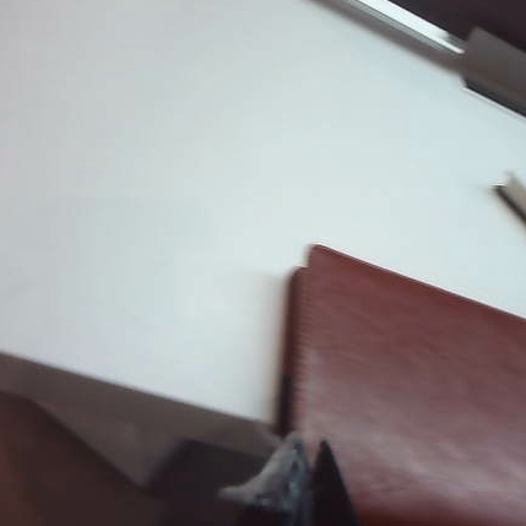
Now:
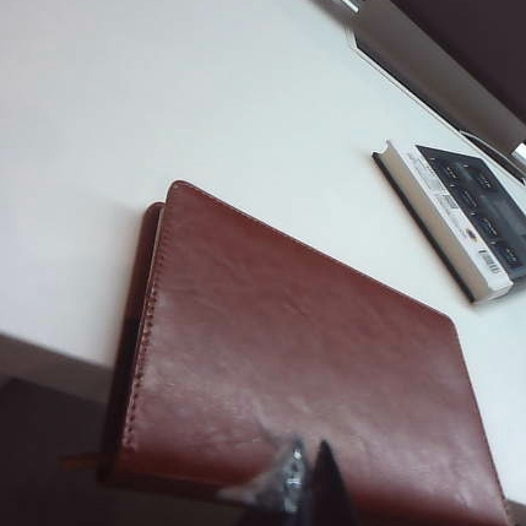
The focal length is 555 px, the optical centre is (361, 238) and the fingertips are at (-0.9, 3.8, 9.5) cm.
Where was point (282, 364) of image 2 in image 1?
[428, 409]
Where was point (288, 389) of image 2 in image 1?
[438, 434]
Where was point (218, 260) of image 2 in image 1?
[356, 314]
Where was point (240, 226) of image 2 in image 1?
[373, 278]
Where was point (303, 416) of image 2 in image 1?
[456, 461]
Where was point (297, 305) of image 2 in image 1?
[436, 349]
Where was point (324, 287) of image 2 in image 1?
[461, 328]
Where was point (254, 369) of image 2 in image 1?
[402, 416]
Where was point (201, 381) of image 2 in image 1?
[354, 432]
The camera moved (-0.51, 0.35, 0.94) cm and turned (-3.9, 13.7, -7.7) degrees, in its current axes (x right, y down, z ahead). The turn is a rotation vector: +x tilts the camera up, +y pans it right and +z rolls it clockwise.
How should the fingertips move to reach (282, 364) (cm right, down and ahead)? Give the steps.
Match in image 1: (428, 409)
Lens distortion: small
Corrected for the turn = (428, 409) rotated by (3.9, -13.7, 7.7) degrees = (274, 367)
Disparity in x = 274 − 282 = -8 px, too small to triangulate
Estimated depth ≈ 25.6 cm
Right of the camera = (x − centre x) × depth / focal length = (282 − 361) × 25.6 / 555 = -3.6 cm
Down from the camera = (y − centre y) × depth / focal length = (364 − 238) × 25.6 / 555 = 5.8 cm
Offset = (right, down, depth) − fingertips = (-3.6, 5.8, 25.6) − (-0.9, 3.8, 9.5) = (-2.7, 2.0, 16.1) cm
Between the fingers? no
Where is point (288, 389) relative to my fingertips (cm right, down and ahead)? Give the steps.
Match in image 1: (438, 434)
Lens distortion: small
Corrected for the turn = (438, 434) rotated by (3.9, -13.7, 7.7) degrees = (281, 392)
Disparity in x = 281 − 288 = -7 px, too small to triangulate
Estimated depth ≈ 25.0 cm
Right of the camera = (x − centre x) × depth / focal length = (288 − 361) × 25.0 / 555 = -3.3 cm
Down from the camera = (y − centre y) × depth / focal length = (389 − 238) × 25.0 / 555 = 6.8 cm
Offset = (right, down, depth) − fingertips = (-3.3, 6.8, 25.0) − (-0.9, 3.8, 9.5) = (-2.4, 3.0, 15.5) cm
Between the fingers? no
